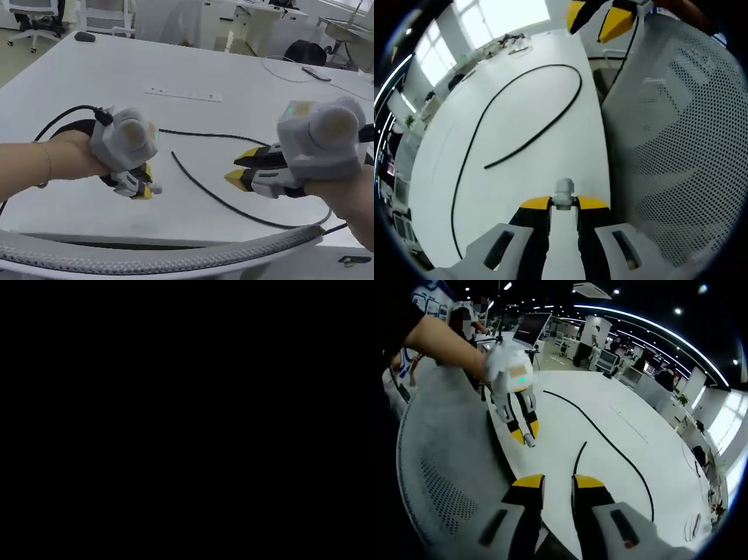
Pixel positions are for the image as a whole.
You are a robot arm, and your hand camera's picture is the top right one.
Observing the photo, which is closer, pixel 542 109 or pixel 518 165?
pixel 518 165

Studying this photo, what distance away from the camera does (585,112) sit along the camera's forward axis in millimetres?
254

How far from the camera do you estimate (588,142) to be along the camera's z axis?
0.215m

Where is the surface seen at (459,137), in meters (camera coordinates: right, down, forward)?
(-0.348, -0.012, 0.305)

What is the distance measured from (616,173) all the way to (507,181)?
0.194 metres

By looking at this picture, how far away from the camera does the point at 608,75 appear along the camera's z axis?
93.6cm

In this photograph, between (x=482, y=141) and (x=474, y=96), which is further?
(x=474, y=96)

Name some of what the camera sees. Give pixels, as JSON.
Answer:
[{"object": "cable gland", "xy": [563, 194]}]

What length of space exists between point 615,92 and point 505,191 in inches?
10.87

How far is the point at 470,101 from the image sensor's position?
42.1 centimetres

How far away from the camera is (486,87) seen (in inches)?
17.56

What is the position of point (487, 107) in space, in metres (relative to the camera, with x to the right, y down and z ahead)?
(-0.253, -0.114, 0.345)

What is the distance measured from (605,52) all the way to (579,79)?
3.135ft

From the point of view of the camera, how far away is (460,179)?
0.727 ft

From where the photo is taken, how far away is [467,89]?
0.544m

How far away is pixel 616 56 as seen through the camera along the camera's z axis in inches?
56.29

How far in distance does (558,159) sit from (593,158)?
0.059 meters

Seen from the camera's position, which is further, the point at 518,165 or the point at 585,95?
the point at 585,95
